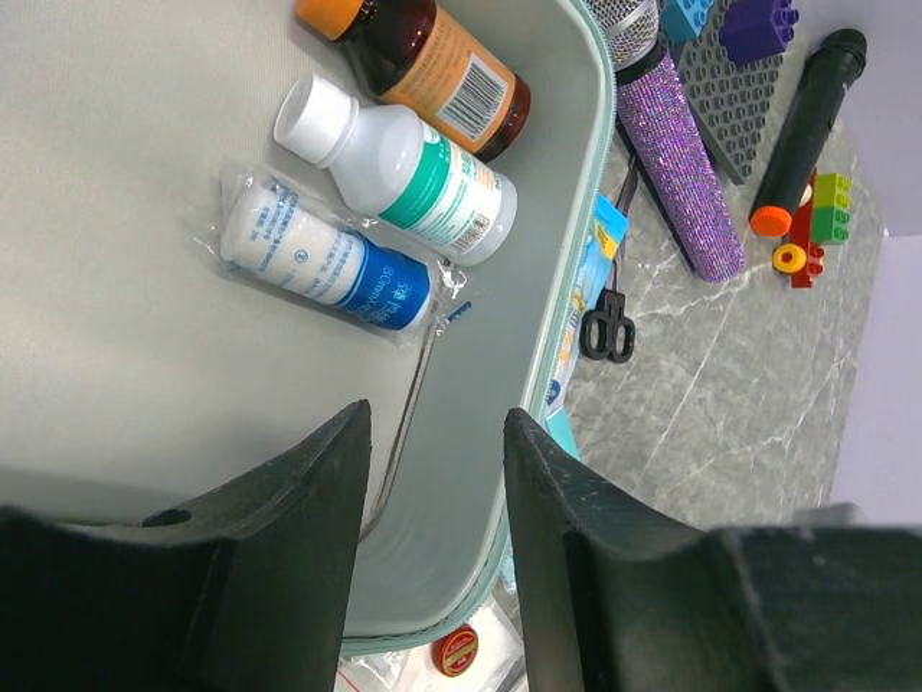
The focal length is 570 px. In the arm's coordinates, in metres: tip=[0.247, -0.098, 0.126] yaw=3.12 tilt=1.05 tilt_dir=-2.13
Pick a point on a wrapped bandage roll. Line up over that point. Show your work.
Wrapped bandage roll: pixel (324, 260)
Going straight down, the gripper lands at: (270, 383)
Error right in the picture ≈ 0.007 m
Error up in the picture ≈ 0.047 m
Picture right, in the arm's axes = (cos(yaw), sin(yaw)) = (cos(3.12), sin(3.12)) = (-1.000, 0.022)
Picture up, in the arm's axes = (-sin(yaw), cos(yaw)) = (-0.022, -1.000)
Move = error right × picture right + error up × picture up = 0.007 × (-1.000, 0.022) + 0.047 × (-0.022, -1.000) = (-0.008, -0.047) m
New position = tip + move = (0.247, -0.098) + (-0.008, -0.047) = (0.239, -0.145) m
Length of the move = √((-0.008)² + (-0.047)²) = 0.048 m
Lined up already (within 0.02 m)? 0.048 ≥ 0.02, so no
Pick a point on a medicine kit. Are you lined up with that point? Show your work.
Medicine kit: pixel (576, 216)
Going straight down, the gripper lands at: (270, 383)
Error right in the picture ≈ 0.097 m
Error up in the picture ≈ 0.069 m
Picture right, in the arm's axes = (cos(yaw), sin(yaw)) = (cos(3.12), sin(3.12)) = (-1.000, 0.022)
Picture up, in the arm's axes = (-sin(yaw), cos(yaw)) = (-0.022, -1.000)
Move = error right × picture right + error up × picture up = 0.097 × (-1.000, 0.022) + 0.069 × (-0.022, -1.000) = (-0.099, -0.067) m
New position = tip + move = (0.247, -0.098) + (-0.099, -0.067) = (0.148, -0.165) m
Length of the move = √((-0.099)² + (-0.067)²) = 0.120 m
Lined up (within 0.02 m)? 0.120 ≥ 0.02, so no
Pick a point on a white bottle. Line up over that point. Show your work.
White bottle: pixel (404, 166)
Going straight down, the gripper lands at: (270, 383)
Error right in the picture ≈ 0.032 m
Error up in the picture ≈ 0.084 m
Picture right, in the arm's axes = (cos(yaw), sin(yaw)) = (cos(3.12), sin(3.12)) = (-1.000, 0.022)
Picture up, in the arm's axes = (-sin(yaw), cos(yaw)) = (-0.022, -1.000)
Move = error right × picture right + error up × picture up = 0.032 × (-1.000, 0.022) + 0.084 × (-0.022, -1.000) = (-0.034, -0.083) m
New position = tip + move = (0.247, -0.098) + (-0.034, -0.083) = (0.213, -0.181) m
Length of the move = √((-0.034)² + (-0.083)²) = 0.090 m
Lined up already (within 0.02 m)? 0.090 ≥ 0.02, so no
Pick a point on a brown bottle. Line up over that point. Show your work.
Brown bottle: pixel (432, 67)
Going straight down, the gripper lands at: (270, 383)
Error right in the picture ≈ 0.045 m
Error up in the picture ≈ 0.125 m
Picture right, in the arm's axes = (cos(yaw), sin(yaw)) = (cos(3.12), sin(3.12)) = (-1.000, 0.022)
Picture up, in the arm's axes = (-sin(yaw), cos(yaw)) = (-0.022, -1.000)
Move = error right × picture right + error up × picture up = 0.045 × (-1.000, 0.022) + 0.125 × (-0.022, -1.000) = (-0.048, -0.124) m
New position = tip + move = (0.247, -0.098) + (-0.048, -0.124) = (0.199, -0.222) m
Length of the move = √((-0.048)² + (-0.124)²) = 0.133 m
Lined up already (within 0.02 m)? 0.133 ≥ 0.02, so no
